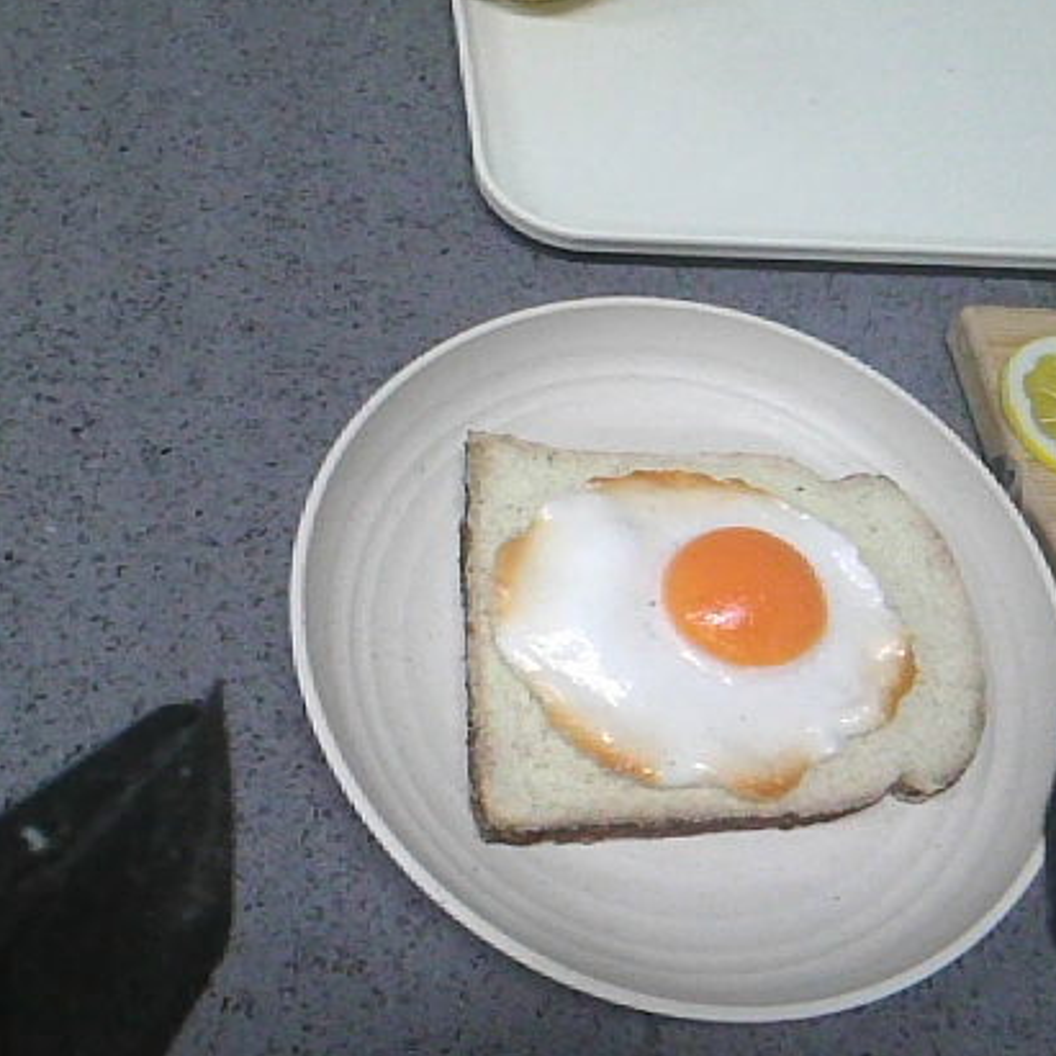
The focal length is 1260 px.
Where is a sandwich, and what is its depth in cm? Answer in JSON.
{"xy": [700, 633], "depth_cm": 30.7}
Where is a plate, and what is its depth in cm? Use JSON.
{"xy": [404, 569], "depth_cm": 32.4}
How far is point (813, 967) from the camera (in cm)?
28.1
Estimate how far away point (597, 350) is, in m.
0.36
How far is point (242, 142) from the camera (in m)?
0.40
